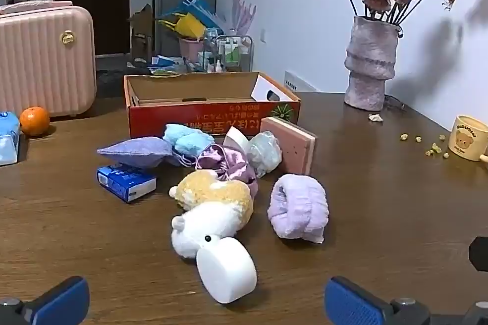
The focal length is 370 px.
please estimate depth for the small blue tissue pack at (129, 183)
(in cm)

49.8 cm

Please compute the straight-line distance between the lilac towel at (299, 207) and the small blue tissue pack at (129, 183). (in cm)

22.9 cm

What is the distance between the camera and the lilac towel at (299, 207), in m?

0.420 m

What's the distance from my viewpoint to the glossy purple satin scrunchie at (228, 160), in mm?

526 mm

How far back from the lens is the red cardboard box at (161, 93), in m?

0.855 m

